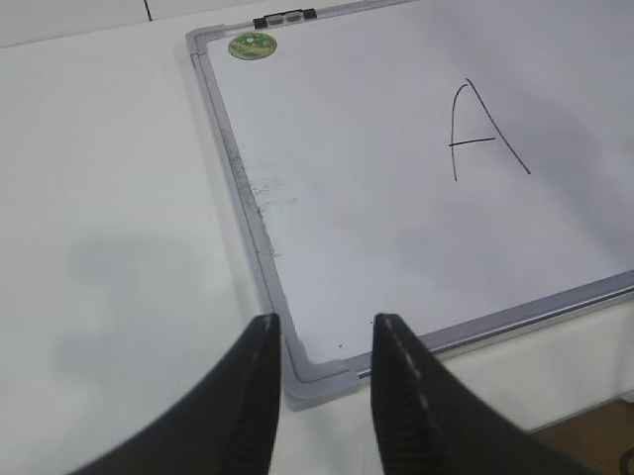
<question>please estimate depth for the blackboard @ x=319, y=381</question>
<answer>Roughly 30.9 centimetres.</answer>
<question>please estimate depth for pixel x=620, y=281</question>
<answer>Roughly 35.5 centimetres.</answer>
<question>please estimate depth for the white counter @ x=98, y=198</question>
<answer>Roughly 42.3 centimetres.</answer>
